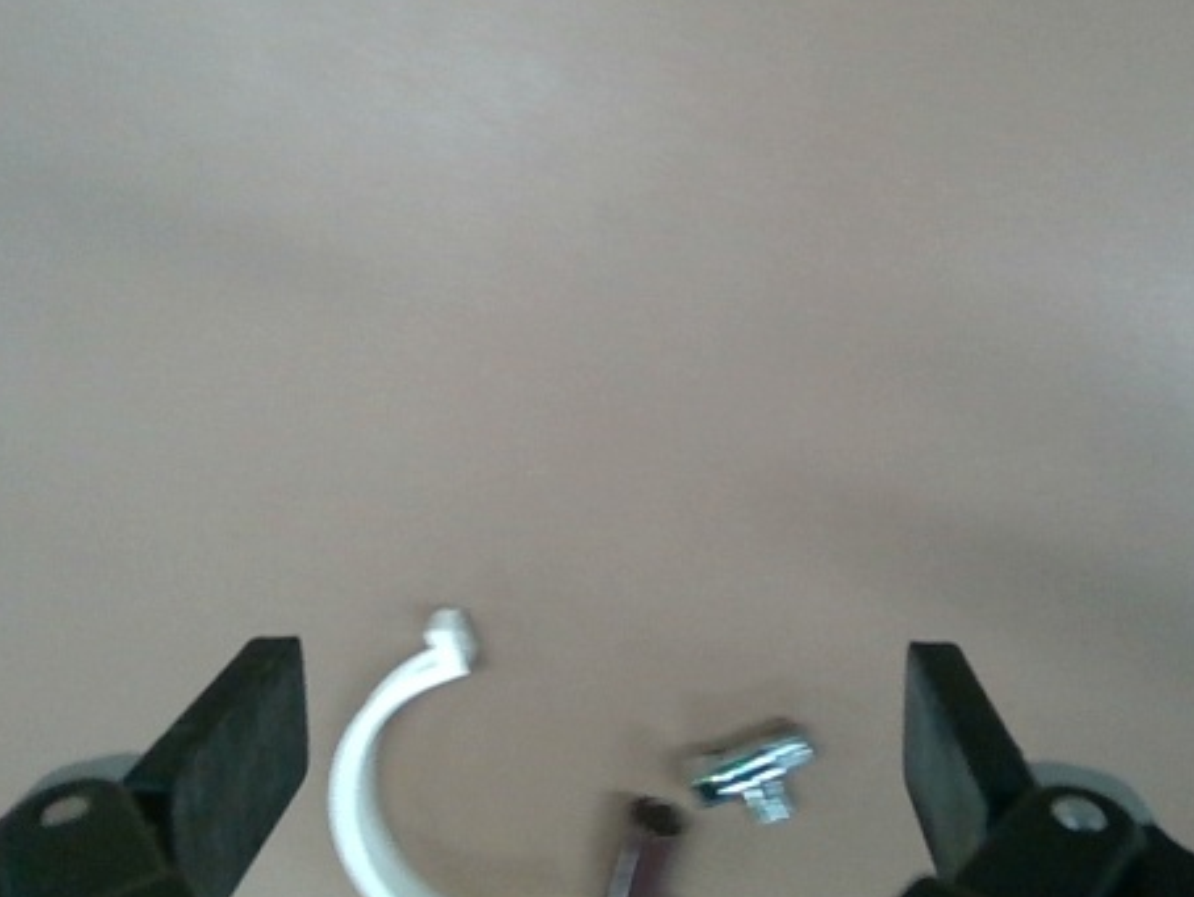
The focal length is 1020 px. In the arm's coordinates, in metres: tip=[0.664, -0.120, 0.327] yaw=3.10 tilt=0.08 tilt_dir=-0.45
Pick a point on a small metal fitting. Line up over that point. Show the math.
Small metal fitting: at (750, 764)
Where the gripper would land: (699, 403)
Error right in the image ~ 0.022 m
Error up in the image ~ -0.176 m
Image right, in the arm's axes = (cos(yaw), sin(yaw)) = (cos(3.10), sin(3.10)) = (-0.999, 0.042)
Image up, in the arm's axes = (-sin(yaw), cos(yaw)) = (-0.042, -0.999)
Move = error right * image right + error up * image up = 0.022 * (-0.999, 0.042) + (-0.176) * (-0.042, -0.999) = (-0.015, 0.177) m
Goal = tip + move = (0.664, -0.120) + (-0.015, 0.177) = (0.649, 0.057) m
Distance to move = sqrt((-0.015)**2 + 0.177**2) = 0.178 m
Lined up already (within 0.02 m)? 0.178 >= 0.02, so no
